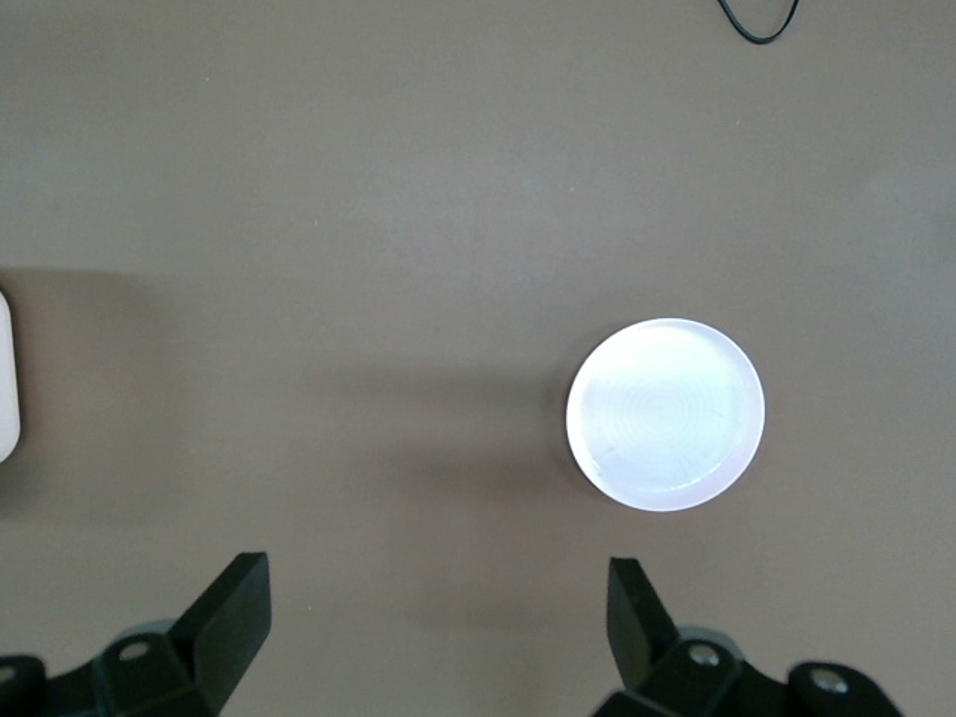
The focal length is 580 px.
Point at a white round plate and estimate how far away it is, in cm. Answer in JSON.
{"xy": [665, 402], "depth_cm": 55.2}
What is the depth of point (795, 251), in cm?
53.5
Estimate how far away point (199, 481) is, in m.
0.57
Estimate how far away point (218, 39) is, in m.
0.52
